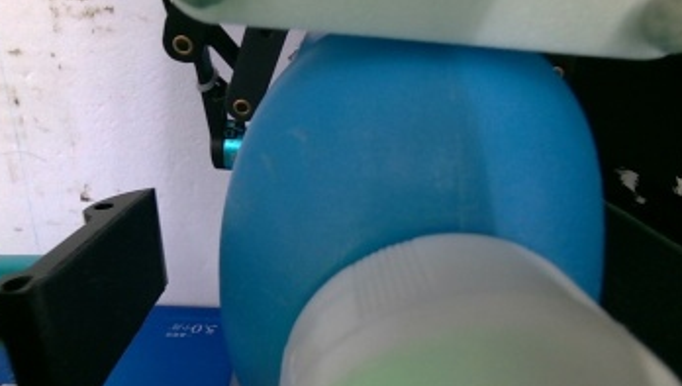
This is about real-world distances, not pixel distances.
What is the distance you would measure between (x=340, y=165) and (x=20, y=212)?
32.0cm

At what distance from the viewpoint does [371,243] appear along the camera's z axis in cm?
6.0

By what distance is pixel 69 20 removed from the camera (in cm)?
25.6

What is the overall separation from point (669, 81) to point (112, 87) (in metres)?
0.382

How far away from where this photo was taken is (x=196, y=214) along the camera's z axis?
0.298 m

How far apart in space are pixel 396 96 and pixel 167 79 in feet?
0.816

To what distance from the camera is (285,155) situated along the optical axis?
0.065 metres

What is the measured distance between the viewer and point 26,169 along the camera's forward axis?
27.9cm

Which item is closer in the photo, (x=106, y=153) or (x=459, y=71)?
(x=459, y=71)

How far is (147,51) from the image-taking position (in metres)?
0.265

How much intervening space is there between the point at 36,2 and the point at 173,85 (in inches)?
3.70

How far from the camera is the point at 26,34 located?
0.256 metres

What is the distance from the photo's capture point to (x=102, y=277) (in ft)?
0.244

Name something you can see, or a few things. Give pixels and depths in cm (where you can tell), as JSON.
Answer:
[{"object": "blue carton", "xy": [173, 373], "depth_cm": 25.2}, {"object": "white cap", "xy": [481, 347]}]

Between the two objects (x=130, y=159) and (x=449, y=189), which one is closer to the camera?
(x=449, y=189)

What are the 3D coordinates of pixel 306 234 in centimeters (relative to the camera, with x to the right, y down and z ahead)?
(-0.5, 0.6, 6.3)

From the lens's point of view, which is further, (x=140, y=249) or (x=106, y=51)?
(x=106, y=51)

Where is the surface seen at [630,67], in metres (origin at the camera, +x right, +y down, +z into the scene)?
(0.209, -0.091, 0.315)
